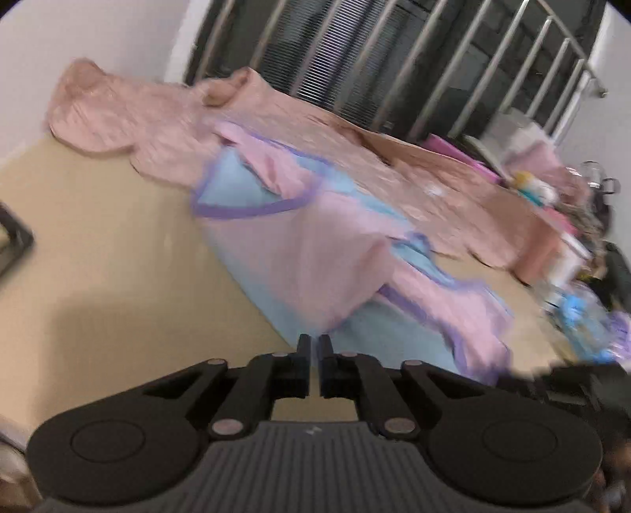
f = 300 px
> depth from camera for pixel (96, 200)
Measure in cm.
Close to 21.4 cm.
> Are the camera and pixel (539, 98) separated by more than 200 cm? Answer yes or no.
No
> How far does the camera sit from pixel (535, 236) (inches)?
It's about 19.3 in away.
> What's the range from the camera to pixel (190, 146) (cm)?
That's 33.9 cm.
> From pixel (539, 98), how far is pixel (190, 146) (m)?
Just about 1.205 m.
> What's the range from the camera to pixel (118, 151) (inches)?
About 11.1 in from the camera.
